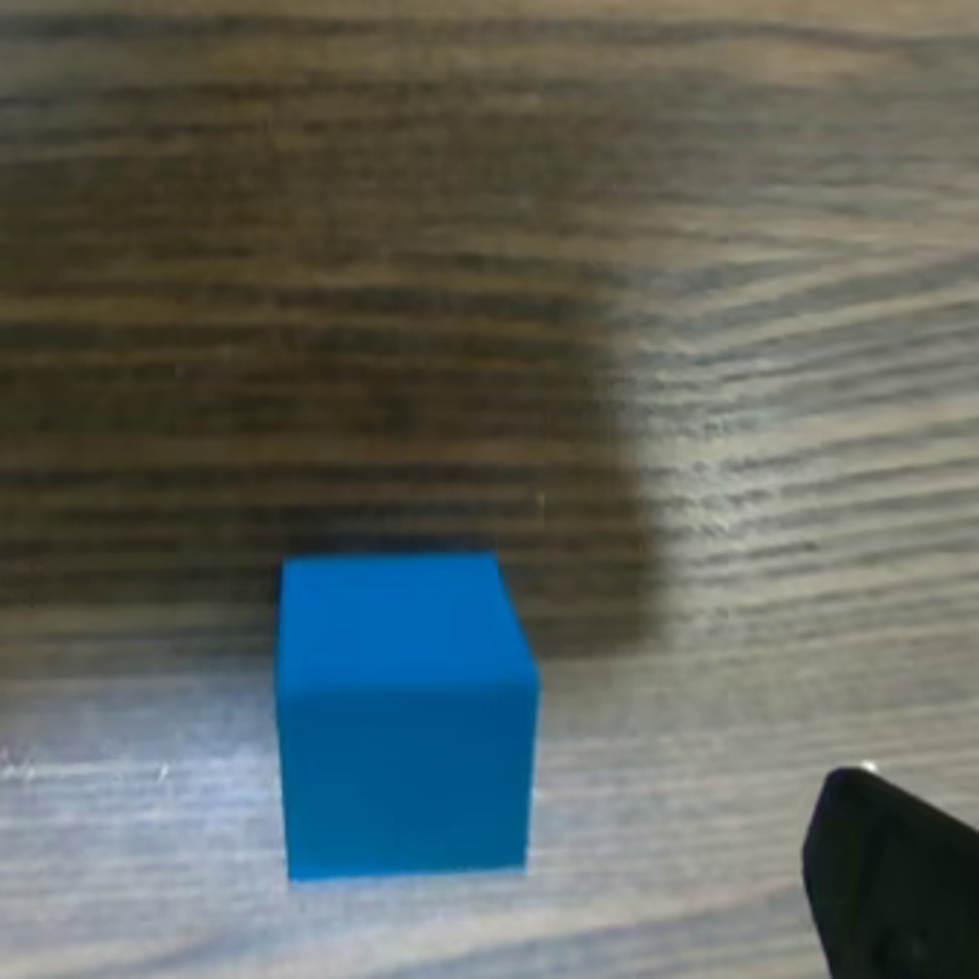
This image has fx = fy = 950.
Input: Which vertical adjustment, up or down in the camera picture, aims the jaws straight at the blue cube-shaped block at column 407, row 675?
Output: up
